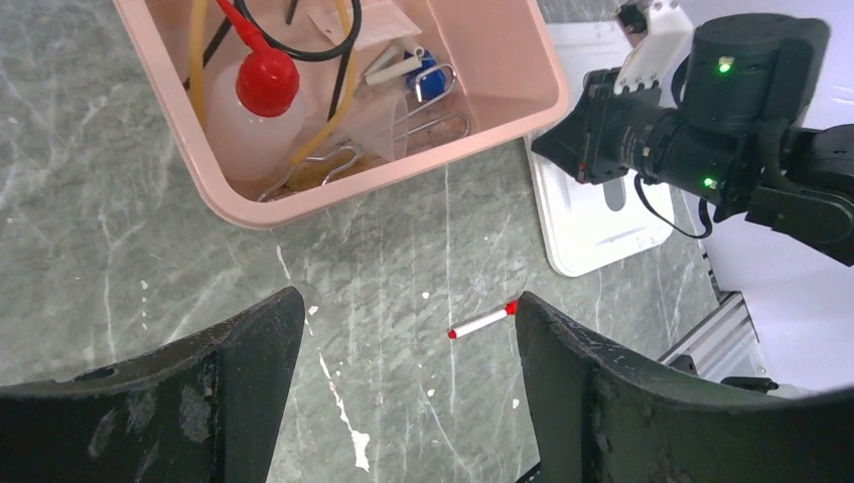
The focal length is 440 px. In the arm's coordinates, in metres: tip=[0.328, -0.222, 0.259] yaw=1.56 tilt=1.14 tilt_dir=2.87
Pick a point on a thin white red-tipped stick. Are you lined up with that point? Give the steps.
Thin white red-tipped stick: at (484, 321)
Spot straight below the gripper: (272, 311)
Error right in the image ≈ 0.212 m
Error up in the image ≈ -0.005 m
Image right, in the arm's axes = (cos(yaw), sin(yaw)) = (cos(1.56), sin(1.56)) = (0.011, 1.000)
Image up, in the arm's axes = (-sin(yaw), cos(yaw)) = (-1.000, 0.011)
Move = error right * image right + error up * image up = 0.212 * (0.011, 1.000) + (-0.005) * (-1.000, 0.011) = (0.007, 0.212) m
New position = tip + move = (0.328, -0.222) + (0.007, 0.212) = (0.335, -0.010) m
Distance to move = sqrt(0.007^2 + 0.212^2) = 0.212 m
Lined up (within 0.02 m)? 0.212 >= 0.02, so no
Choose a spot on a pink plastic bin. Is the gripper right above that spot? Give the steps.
Pink plastic bin: at (484, 35)
Spot straight below the gripper: (272, 311)
Error right in the image ≈ 0.149 m
Error up in the image ≈ 0.251 m
Image right, in the arm's axes = (cos(yaw), sin(yaw)) = (cos(1.56), sin(1.56)) = (0.011, 1.000)
Image up, in the arm's axes = (-sin(yaw), cos(yaw)) = (-1.000, 0.011)
Move = error right * image right + error up * image up = 0.149 * (0.011, 1.000) + 0.251 * (-1.000, 0.011) = (-0.249, 0.152) m
New position = tip + move = (0.328, -0.222) + (-0.249, 0.152) = (0.079, -0.070) m
Distance to move = sqrt((-0.249)^2 + 0.152^2) = 0.292 m
Lined up (within 0.02 m)? 0.292 >= 0.02, so no
